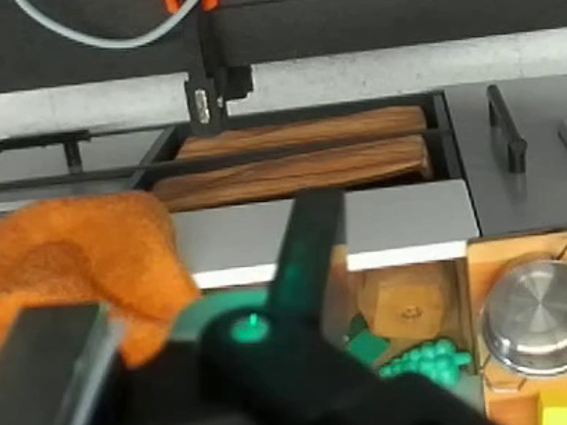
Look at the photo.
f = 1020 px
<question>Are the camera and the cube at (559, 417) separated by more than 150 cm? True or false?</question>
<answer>False.</answer>
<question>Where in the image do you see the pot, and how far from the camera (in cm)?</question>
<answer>(545, 316), 77.9 cm</answer>
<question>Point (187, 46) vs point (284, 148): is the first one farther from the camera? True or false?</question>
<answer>False.</answer>
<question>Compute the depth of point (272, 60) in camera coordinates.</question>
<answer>60.8 cm.</answer>
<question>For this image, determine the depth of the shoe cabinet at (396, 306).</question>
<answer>No shoe cabinet in view.</answer>
